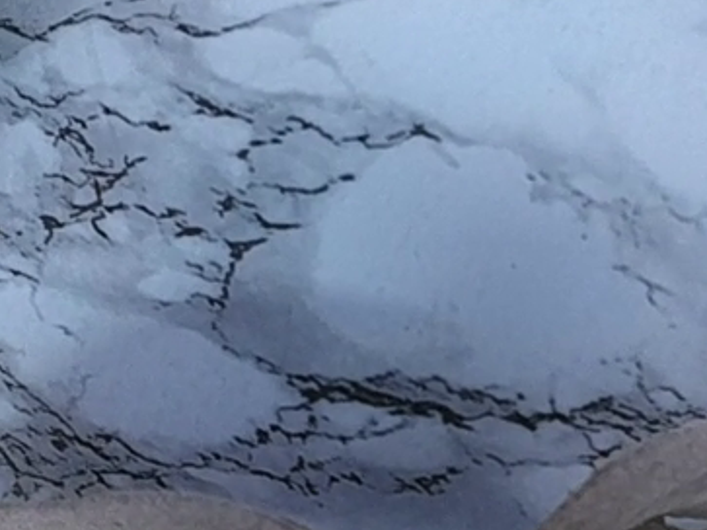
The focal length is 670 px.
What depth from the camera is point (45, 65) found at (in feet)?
0.427

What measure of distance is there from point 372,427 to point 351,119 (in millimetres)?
57

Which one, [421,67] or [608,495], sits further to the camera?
[421,67]

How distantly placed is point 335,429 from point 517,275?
0.044m

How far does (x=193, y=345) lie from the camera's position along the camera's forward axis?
125 millimetres

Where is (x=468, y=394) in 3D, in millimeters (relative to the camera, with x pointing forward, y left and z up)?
(120, -21, -24)

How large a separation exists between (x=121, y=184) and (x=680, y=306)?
110 millimetres

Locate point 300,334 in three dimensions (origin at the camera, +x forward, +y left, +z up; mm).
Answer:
(123, 10, -13)

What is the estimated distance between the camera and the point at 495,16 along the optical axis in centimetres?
12.1

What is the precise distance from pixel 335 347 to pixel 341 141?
0.038 m

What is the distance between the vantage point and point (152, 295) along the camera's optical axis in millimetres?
126

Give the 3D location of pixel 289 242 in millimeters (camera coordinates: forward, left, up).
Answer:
(124, 12, 4)

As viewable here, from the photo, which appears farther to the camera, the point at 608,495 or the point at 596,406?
the point at 596,406

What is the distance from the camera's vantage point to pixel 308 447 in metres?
0.122

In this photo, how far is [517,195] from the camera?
12.0 cm

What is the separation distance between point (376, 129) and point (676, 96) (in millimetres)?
58

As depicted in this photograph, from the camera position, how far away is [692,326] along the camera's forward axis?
0.116 m

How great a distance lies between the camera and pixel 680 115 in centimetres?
11.7

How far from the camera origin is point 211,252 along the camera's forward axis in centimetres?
12.5

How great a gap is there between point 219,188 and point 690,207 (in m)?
0.089

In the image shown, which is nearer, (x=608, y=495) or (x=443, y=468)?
(x=608, y=495)
